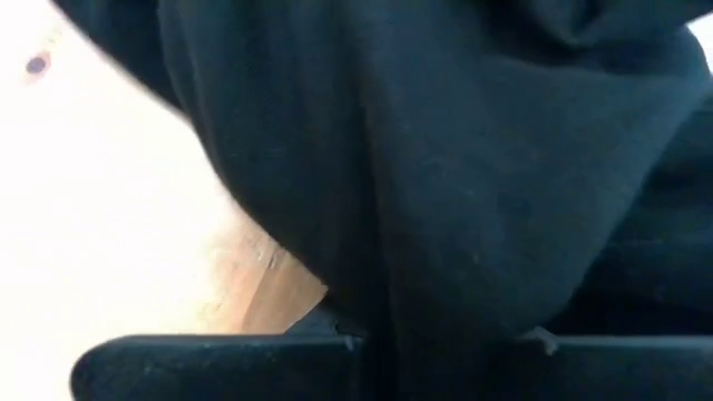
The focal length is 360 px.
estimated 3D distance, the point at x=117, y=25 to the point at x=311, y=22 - 0.059 m
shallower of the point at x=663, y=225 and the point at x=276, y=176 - The point at x=276, y=176
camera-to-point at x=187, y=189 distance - 0.107 m
